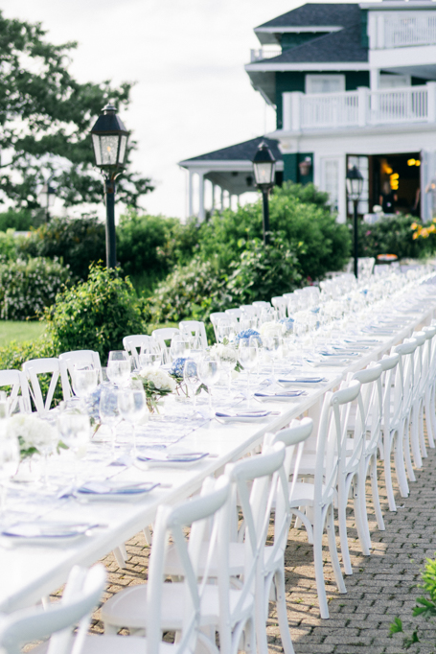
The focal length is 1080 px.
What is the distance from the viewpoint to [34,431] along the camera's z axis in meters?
4.08

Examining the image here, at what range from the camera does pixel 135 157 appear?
130ft

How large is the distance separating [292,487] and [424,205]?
2332 centimetres

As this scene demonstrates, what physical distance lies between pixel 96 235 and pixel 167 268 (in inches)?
79.5

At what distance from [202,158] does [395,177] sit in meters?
5.85

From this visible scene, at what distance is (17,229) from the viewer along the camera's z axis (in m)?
34.5

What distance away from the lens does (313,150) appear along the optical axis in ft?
96.6

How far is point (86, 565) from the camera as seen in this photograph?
346 centimetres

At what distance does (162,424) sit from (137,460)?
0.97 m

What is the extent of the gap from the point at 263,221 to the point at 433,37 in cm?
1500

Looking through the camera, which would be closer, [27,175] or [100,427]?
[100,427]

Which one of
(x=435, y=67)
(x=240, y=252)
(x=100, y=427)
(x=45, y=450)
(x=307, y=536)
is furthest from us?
(x=435, y=67)

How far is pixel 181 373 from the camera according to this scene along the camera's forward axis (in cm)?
617

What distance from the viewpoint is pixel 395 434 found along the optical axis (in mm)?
8509

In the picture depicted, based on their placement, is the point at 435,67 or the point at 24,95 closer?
the point at 435,67

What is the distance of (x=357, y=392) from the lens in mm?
5775

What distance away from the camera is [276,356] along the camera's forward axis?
7983 millimetres

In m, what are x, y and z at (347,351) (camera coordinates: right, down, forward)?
(1.03, 0.19, 8.51)

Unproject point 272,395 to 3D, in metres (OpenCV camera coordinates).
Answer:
(0.32, 0.41, 6.38)

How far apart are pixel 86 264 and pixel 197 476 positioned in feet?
65.1

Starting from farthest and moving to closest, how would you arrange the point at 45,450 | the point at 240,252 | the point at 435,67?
the point at 435,67 → the point at 240,252 → the point at 45,450

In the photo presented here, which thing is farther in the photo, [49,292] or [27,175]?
[27,175]

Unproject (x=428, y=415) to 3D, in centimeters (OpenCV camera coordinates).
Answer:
(195, 82, 987)
